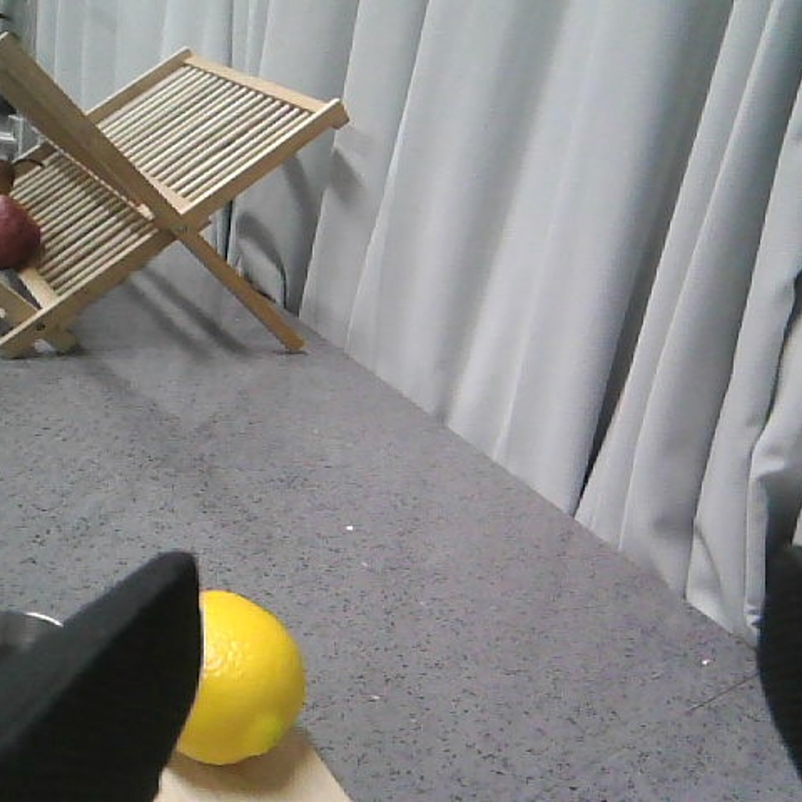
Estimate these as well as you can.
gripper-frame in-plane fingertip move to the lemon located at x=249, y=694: 9.9 centimetres left, 16.7 centimetres down
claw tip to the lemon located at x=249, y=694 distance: 26.1 centimetres
